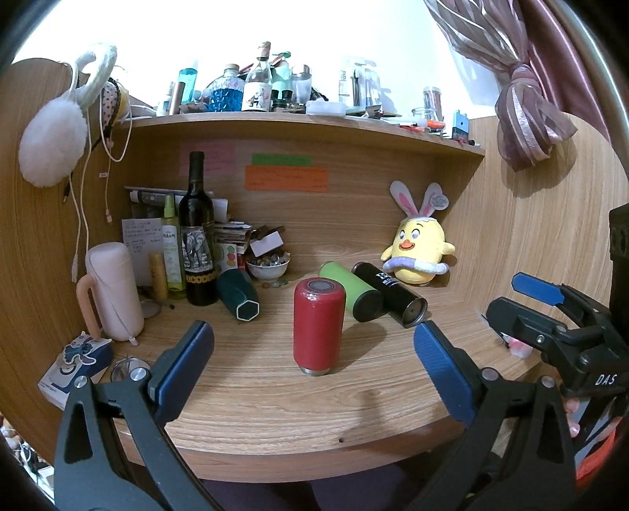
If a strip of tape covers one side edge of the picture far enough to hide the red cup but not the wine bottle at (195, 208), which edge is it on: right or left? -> right
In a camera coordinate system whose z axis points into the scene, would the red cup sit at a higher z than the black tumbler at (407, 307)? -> no
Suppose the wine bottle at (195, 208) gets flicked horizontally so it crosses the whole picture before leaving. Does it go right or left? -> right
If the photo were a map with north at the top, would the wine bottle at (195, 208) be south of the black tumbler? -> no
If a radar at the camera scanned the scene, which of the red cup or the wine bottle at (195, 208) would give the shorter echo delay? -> the red cup
